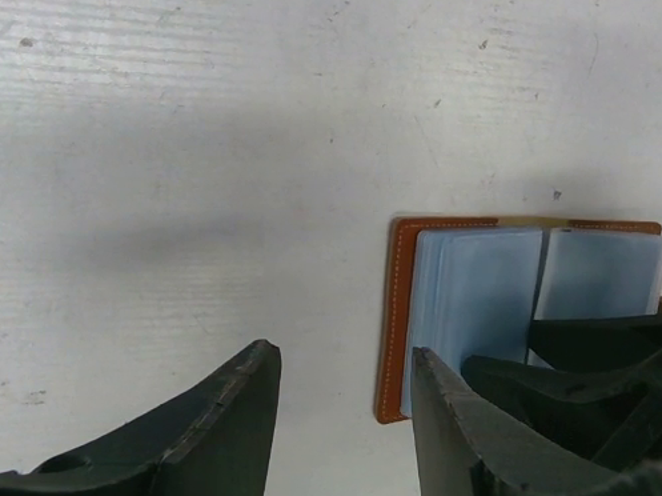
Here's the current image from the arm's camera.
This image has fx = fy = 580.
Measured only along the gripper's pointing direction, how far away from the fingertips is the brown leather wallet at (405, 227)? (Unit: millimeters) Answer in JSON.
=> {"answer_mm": 110}
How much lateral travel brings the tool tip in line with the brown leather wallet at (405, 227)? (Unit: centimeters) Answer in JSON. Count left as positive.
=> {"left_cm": -2.4}
